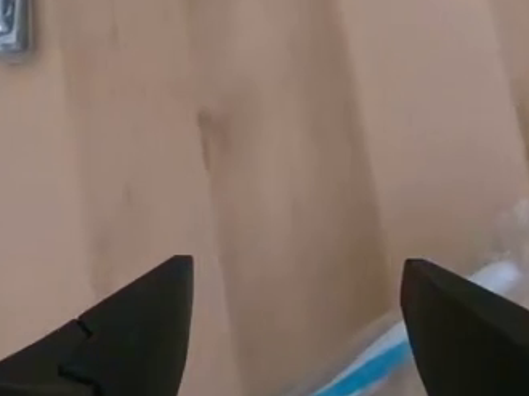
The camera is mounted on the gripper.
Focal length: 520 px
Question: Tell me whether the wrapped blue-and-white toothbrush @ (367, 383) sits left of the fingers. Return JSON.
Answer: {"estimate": false}

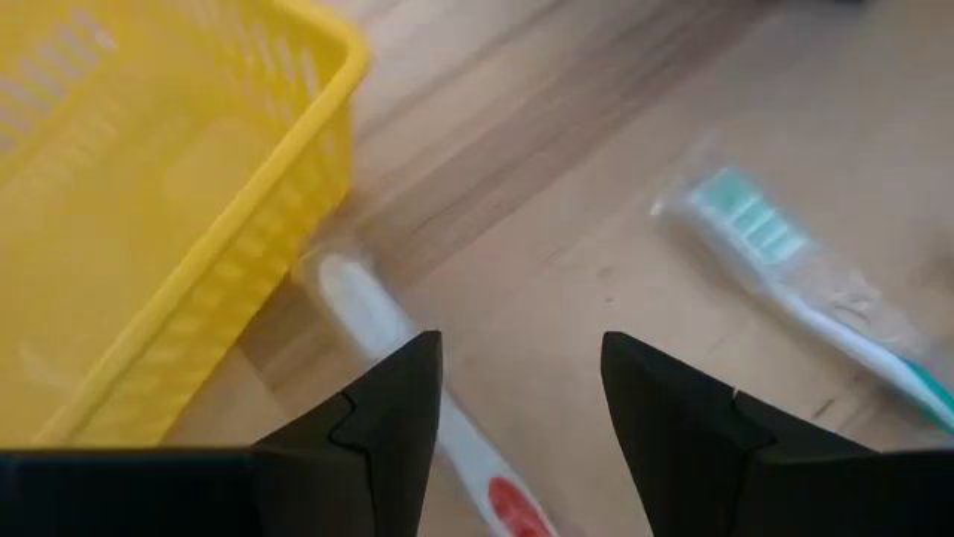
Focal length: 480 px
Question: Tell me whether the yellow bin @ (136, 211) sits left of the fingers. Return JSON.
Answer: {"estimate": true}

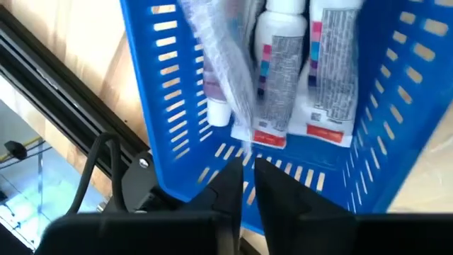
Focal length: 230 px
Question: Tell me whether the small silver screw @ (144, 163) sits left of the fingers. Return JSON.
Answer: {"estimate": true}

